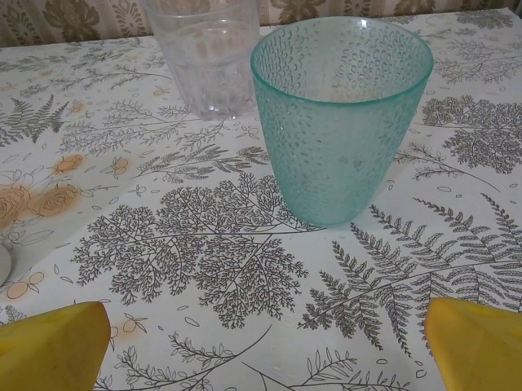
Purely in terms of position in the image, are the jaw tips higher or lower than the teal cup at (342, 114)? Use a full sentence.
The jaw tips are lower in the image.
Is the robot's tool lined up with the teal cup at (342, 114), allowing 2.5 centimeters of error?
No.
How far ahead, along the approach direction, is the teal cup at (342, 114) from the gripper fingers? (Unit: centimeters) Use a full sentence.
Ignoring sideways offset, the teal cup at (342, 114) is ahead of the fingertips along the approach axis by 4.8 centimeters.
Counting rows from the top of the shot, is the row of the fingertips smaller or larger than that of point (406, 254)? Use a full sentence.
The row number is larger for the fingertips.
